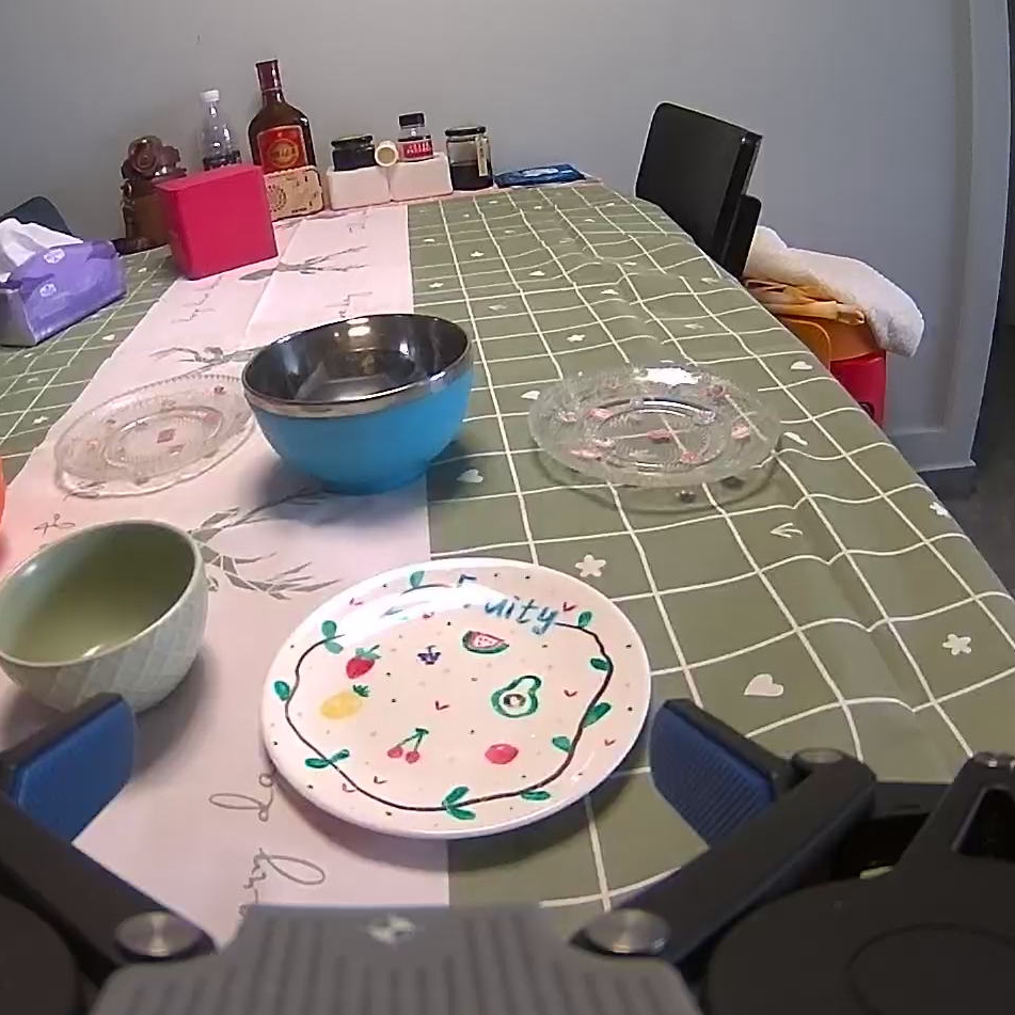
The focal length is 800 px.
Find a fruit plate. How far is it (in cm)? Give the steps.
Position in the image: (452, 697)
Endpoints: (263, 699), (649, 699)
Size in the image = 649 - 263 = 386 px
Real size ≈ 14.8 cm
Depth = focal length × real size / size in the image = 800 × 14.8 / 386 = 30.7 cm
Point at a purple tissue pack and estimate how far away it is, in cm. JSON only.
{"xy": [54, 287], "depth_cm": 83.6}
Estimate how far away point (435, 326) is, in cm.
46.7
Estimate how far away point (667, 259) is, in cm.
74.6
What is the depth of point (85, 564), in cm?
35.5
